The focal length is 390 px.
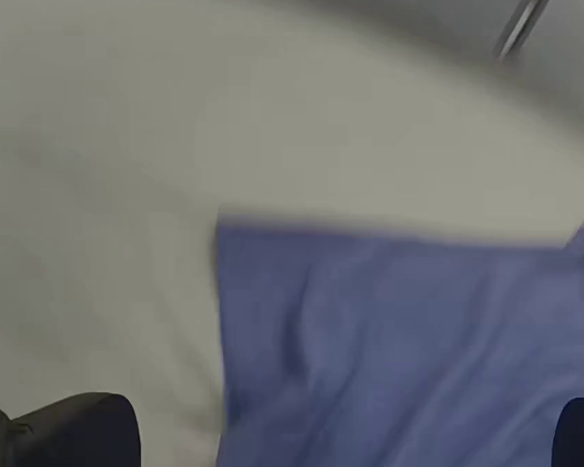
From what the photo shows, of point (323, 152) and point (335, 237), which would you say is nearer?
point (335, 237)

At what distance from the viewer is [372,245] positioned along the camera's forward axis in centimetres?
35.8

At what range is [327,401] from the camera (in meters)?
0.271

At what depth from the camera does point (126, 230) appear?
1.023ft

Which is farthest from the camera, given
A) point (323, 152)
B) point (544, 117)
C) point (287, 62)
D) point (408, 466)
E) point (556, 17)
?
point (556, 17)

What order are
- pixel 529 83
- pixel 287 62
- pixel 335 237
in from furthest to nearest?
pixel 529 83
pixel 287 62
pixel 335 237

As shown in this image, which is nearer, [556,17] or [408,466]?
[408,466]

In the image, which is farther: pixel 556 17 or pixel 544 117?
pixel 556 17

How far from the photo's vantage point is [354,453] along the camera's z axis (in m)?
0.252

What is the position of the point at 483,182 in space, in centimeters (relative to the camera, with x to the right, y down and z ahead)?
(24.5, -6.5, 46.1)

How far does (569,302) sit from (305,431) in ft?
1.106

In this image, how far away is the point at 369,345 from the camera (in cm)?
30.2

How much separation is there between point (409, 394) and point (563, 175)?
19.42 inches

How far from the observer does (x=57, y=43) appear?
16.73 inches

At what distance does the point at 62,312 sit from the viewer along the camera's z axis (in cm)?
26.1

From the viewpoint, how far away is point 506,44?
116.0 centimetres

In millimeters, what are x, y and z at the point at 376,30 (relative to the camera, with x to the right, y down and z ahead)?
(154, -394, 679)

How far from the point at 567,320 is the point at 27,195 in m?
0.558

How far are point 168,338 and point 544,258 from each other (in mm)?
415

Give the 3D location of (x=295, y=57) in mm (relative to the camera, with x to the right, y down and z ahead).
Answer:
(0, -249, 523)

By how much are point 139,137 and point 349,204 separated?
220 millimetres

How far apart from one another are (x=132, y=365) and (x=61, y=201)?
15.7 centimetres

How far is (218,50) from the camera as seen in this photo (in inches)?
19.25
